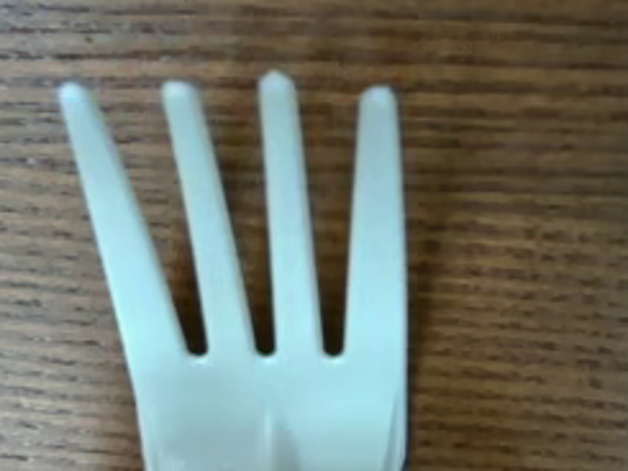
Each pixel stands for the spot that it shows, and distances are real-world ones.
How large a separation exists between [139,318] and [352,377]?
21 mm

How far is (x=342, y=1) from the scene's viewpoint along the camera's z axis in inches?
2.89

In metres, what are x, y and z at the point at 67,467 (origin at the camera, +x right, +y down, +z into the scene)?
(-0.028, 0.026, 0.092)

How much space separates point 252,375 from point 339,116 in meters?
0.026

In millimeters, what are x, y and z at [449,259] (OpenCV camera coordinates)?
(13, 2, 81)

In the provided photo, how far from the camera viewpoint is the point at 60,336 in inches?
3.39

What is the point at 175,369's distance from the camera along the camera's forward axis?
0.082 m

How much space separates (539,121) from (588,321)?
0.070 feet

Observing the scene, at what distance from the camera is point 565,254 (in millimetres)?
81

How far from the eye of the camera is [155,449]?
0.085 meters

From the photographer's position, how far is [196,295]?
8.2cm

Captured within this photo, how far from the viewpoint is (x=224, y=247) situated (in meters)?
0.077

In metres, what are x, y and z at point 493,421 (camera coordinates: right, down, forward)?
(0.019, 0.020, 0.088)

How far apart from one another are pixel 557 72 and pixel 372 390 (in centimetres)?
3.5

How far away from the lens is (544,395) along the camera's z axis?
0.283 ft

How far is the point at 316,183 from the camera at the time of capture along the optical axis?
0.257 feet

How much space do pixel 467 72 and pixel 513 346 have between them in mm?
28

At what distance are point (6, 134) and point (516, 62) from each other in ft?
0.153
